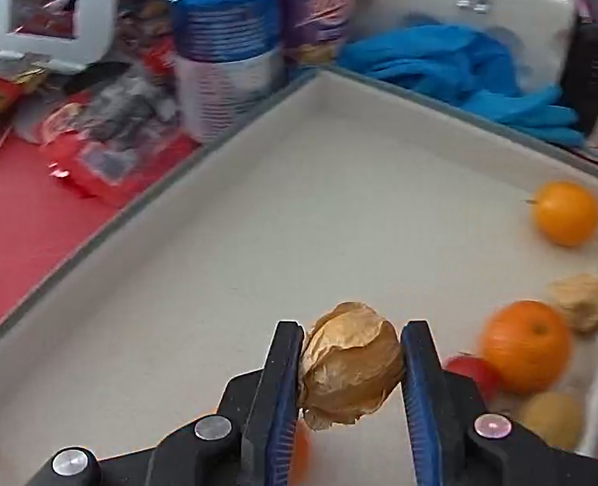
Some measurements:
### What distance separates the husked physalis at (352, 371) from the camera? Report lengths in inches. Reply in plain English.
Around 4.2 inches.

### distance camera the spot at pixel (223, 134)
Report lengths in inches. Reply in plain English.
Estimated at 9.6 inches.

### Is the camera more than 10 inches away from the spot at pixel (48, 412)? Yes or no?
no

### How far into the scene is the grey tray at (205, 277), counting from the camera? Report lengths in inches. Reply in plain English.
Close to 8.6 inches.

